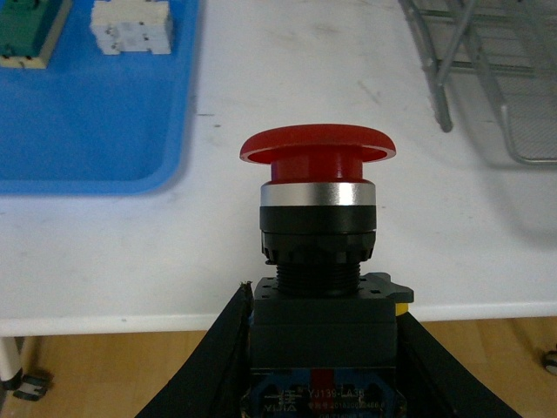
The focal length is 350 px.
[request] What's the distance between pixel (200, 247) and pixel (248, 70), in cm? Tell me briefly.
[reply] Straight-line distance, pixel (200, 247) to pixel (248, 70): 22 cm.
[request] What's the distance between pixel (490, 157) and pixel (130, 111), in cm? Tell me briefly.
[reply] Straight-line distance, pixel (490, 157) to pixel (130, 111): 38 cm.
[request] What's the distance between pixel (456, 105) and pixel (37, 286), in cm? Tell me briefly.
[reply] Straight-line distance, pixel (456, 105) to pixel (37, 286): 45 cm.
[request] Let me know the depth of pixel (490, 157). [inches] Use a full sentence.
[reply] Pixel (490, 157) lies at roughly 14 in from the camera.
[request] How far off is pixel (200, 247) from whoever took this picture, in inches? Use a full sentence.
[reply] Pixel (200, 247) sits 11 in from the camera.
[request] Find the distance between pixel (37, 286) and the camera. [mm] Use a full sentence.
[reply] Pixel (37, 286) has a depth from the camera of 266 mm.
